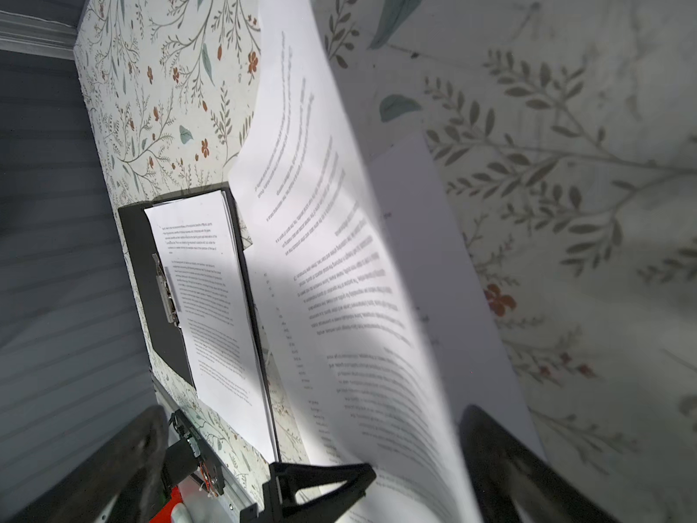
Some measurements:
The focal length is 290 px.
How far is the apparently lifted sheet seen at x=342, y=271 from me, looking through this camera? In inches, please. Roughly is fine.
8in.
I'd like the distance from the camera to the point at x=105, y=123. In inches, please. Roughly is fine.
19in.
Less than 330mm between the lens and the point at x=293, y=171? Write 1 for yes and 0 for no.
1
